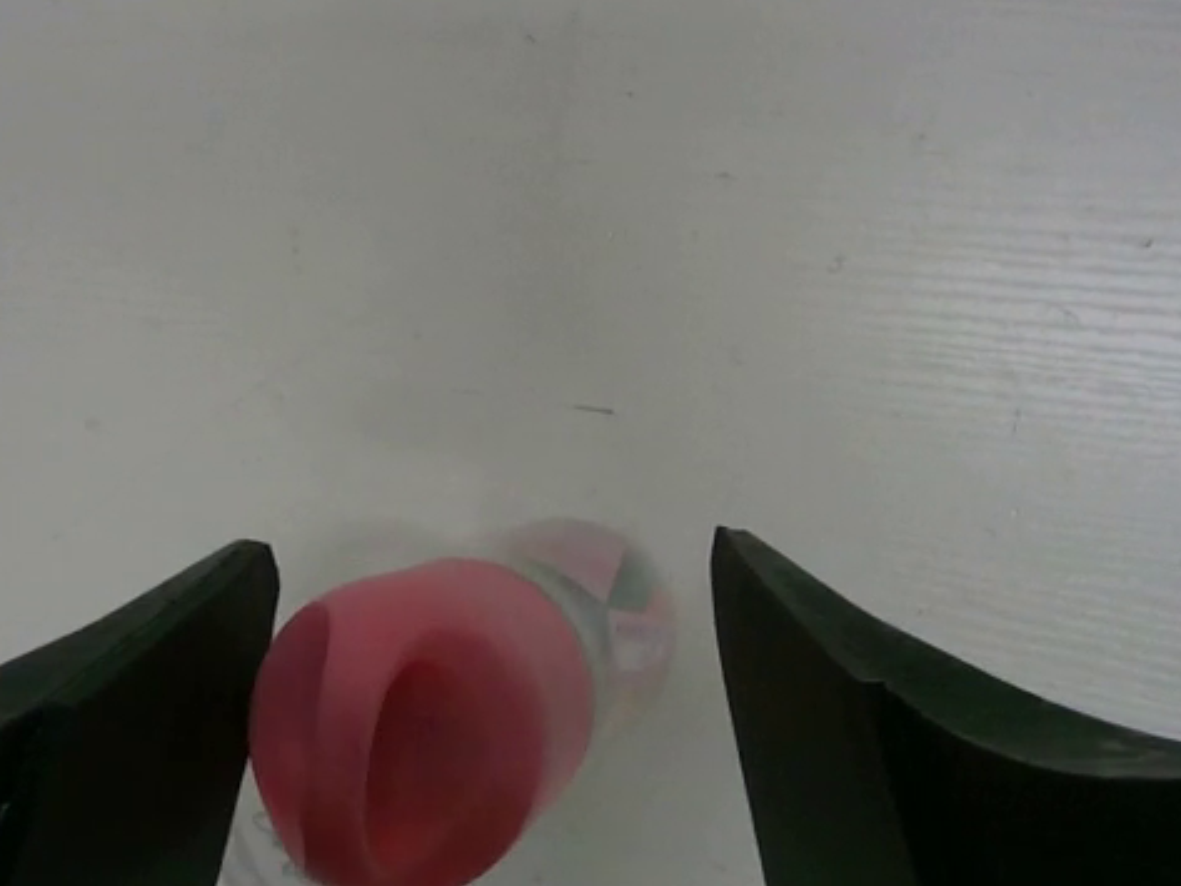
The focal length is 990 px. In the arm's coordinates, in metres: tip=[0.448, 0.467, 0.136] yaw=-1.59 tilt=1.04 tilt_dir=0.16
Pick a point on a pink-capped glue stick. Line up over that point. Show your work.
Pink-capped glue stick: at (430, 702)
Going straight down, the gripper lands at: (625, 560)
Error right in the image: about -0.001 m
Error up in the image: about -0.019 m
Image right, in the arm's axes = (cos(yaw), sin(yaw)) = (cos(-1.59), sin(-1.59)) = (-0.019, -1.000)
Image up, in the arm's axes = (-sin(yaw), cos(yaw)) = (1.000, -0.019)
Move = error right * image right + error up * image up = -0.001 * (-0.019, -1.000) + (-0.019) * (1.000, -0.019) = (-0.019, 0.001) m
Target = tip + move = (0.448, 0.467) + (-0.019, 0.001) = (0.429, 0.468) m
Distance to move = sqrt((-0.019)^2 + 0.001^2) = 0.019 m
Lined up to begin with (within 0.02 m)? 0.019 < 0.02, so yes
